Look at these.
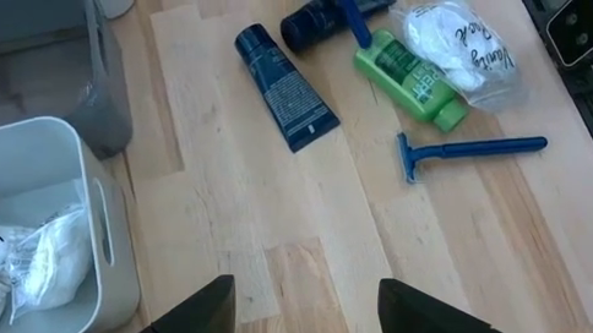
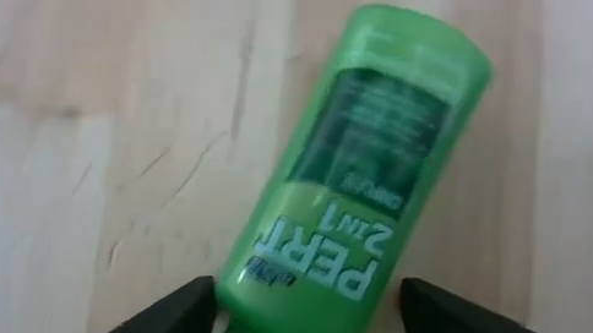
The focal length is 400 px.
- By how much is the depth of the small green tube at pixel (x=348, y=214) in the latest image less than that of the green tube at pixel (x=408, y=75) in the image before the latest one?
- 8.8 inches
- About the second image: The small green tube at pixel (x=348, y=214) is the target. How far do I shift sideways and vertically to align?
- 0.2 inches to the right / 1.2 inches up
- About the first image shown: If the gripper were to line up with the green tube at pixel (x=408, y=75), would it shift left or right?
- Right
